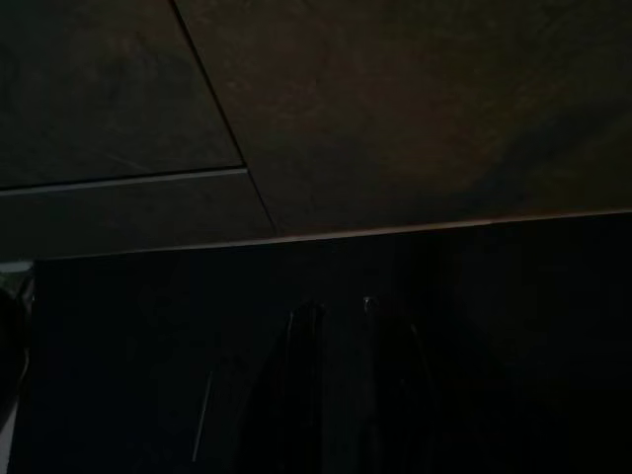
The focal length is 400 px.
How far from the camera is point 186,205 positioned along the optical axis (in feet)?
1.663

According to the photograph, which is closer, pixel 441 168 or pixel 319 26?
pixel 319 26

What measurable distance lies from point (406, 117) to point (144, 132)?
0.225 m

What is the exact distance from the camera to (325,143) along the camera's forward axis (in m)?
0.384

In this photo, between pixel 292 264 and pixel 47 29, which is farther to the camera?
pixel 292 264

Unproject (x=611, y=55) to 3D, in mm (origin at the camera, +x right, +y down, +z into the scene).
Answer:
(210, -132, 291)

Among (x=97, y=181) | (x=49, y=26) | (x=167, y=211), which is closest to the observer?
(x=49, y=26)

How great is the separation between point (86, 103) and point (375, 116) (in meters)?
0.227

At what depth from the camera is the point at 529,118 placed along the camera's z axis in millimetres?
365

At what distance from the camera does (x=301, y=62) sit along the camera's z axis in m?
0.276

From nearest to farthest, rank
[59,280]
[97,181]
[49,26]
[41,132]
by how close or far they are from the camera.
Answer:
1. [49,26]
2. [41,132]
3. [97,181]
4. [59,280]

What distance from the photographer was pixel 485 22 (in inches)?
9.90

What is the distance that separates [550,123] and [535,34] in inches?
5.41

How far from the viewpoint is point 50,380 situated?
2.219ft

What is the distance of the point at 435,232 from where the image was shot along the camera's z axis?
747 mm

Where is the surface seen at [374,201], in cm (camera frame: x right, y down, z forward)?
(7.3, -4.8, 55.2)

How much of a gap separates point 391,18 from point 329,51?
0.045 metres

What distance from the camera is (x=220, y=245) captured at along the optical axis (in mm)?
719

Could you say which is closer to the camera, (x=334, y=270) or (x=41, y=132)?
(x=41, y=132)

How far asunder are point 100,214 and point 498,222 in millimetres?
655

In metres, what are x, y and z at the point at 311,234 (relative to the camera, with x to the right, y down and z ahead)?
(-0.017, -0.004, 0.689)

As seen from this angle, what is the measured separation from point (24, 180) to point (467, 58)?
42.4cm

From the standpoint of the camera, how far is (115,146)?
0.355 m
